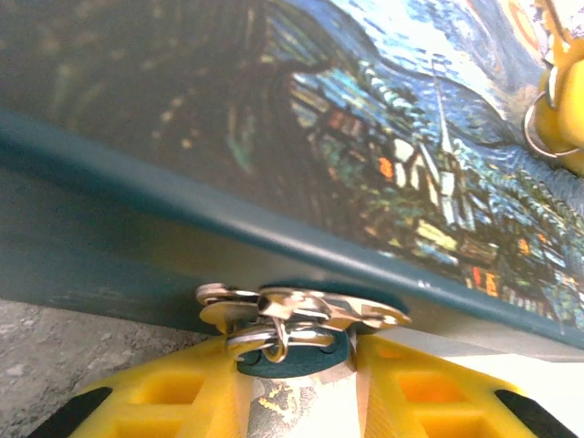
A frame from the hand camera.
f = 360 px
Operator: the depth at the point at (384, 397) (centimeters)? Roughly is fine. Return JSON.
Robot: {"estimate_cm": 6}
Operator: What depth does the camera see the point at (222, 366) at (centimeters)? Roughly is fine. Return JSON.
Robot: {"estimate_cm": 7}
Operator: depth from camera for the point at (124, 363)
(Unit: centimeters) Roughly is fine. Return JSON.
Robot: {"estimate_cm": 9}
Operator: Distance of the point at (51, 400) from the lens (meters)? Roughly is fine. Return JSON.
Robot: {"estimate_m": 0.08}
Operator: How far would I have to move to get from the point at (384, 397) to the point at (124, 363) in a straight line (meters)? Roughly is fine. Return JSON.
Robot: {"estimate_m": 0.06}
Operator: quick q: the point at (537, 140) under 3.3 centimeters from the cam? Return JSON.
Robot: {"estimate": false}
